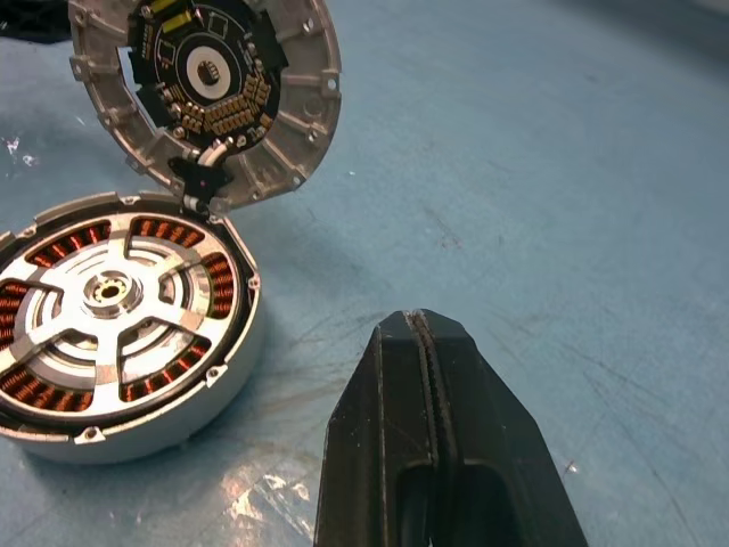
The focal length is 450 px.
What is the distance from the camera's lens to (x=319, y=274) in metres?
0.20

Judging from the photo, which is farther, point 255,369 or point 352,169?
point 352,169

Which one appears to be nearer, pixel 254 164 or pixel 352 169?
pixel 254 164

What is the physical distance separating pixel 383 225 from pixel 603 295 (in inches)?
4.38

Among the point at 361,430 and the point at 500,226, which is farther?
the point at 500,226

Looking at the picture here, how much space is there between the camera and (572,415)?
178 millimetres

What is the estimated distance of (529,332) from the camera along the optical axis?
19.9 centimetres

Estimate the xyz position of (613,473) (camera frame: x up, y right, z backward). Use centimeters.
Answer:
(-7.2, 9.2, -16.5)

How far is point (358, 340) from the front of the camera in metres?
0.18

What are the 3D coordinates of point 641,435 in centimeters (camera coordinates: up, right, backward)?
(-6.2, 10.9, -17.5)

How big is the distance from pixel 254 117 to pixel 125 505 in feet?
0.43

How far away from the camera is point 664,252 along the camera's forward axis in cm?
23.9

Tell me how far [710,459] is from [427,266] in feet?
0.44

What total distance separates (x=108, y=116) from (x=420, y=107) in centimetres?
19.4

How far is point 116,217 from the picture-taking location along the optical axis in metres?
0.17

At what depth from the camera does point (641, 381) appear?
0.19 m

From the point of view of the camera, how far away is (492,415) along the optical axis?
67 mm
